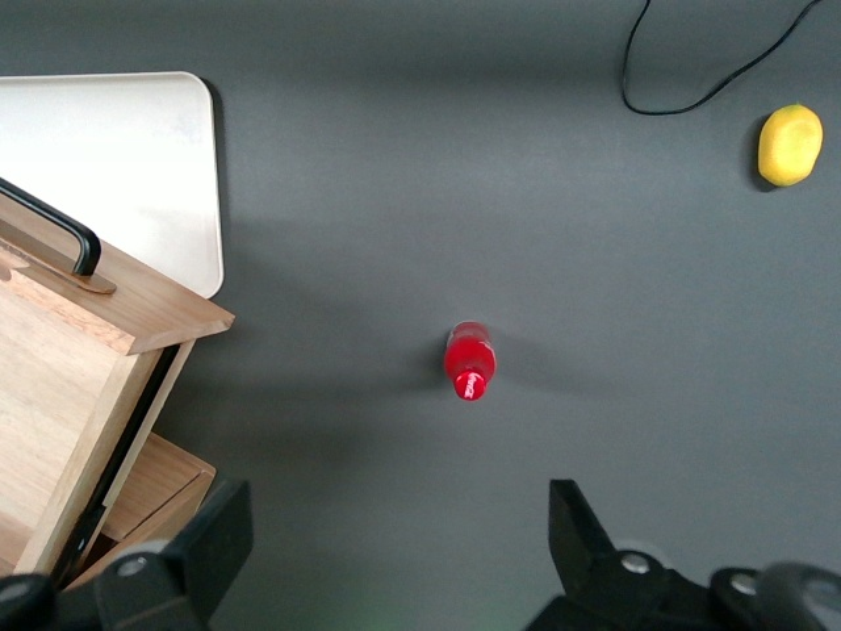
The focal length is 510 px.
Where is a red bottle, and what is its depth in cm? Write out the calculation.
Position in the image: (468, 358)
Endpoints: (444, 361), (494, 361)
Apparent size = 494 - 444 = 50 px
True size ~ 4.8 cm
Depth = focal length * true size / apparent size = 510 * 4.8 / 50 = 49.0 cm
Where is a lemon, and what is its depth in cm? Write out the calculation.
Position in the image: (793, 132)
Endpoints: (790, 105), (790, 184)
Apparent size = 184 - 105 = 79 px
True size ~ 8.2 cm
Depth = focal length * true size / apparent size = 510 * 8.2 / 79 = 52.9 cm
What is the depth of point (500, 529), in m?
0.659
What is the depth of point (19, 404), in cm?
43.9
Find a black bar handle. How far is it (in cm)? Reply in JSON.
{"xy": [88, 242], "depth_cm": 35.7}
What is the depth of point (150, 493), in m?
0.570
